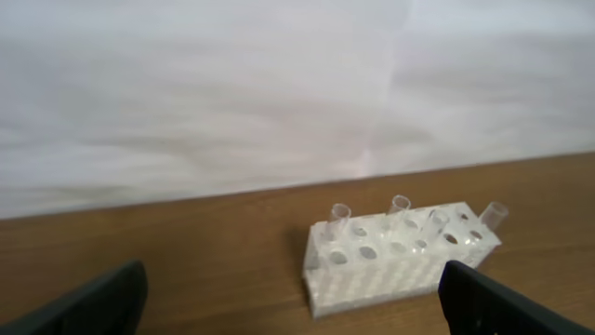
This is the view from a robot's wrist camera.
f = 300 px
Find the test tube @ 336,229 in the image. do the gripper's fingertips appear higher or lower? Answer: The gripper's fingertips are lower in the image.
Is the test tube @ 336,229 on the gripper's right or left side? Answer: In the photo, the test tube @ 336,229 is found to the right of the gripper.
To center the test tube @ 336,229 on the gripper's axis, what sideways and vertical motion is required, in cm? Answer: In gripper coordinates, pointing the fingers straight at the test tube @ 336,229 calls for a shift of 3 cm to the right and 11 cm down.
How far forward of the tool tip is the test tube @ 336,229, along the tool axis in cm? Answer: Along where the gripper points, the separation between its tips and the test tube @ 336,229 is 16 cm.
